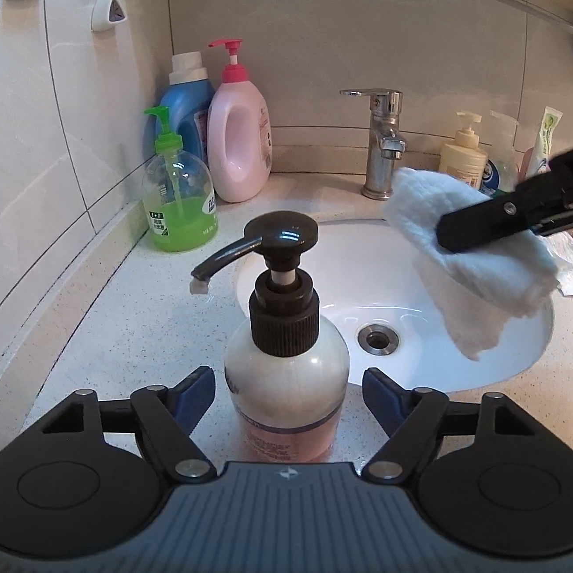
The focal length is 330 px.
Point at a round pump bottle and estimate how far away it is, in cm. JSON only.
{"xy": [288, 365], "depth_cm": 12.5}
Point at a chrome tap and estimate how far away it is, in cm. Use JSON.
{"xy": [385, 148], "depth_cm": 32.2}
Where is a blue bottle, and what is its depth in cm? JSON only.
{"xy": [187, 98], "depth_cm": 37.2}
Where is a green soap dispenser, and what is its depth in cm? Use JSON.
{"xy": [177, 187], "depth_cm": 32.8}
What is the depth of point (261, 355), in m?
0.13
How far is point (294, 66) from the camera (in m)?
0.43
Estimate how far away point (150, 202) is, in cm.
33.0
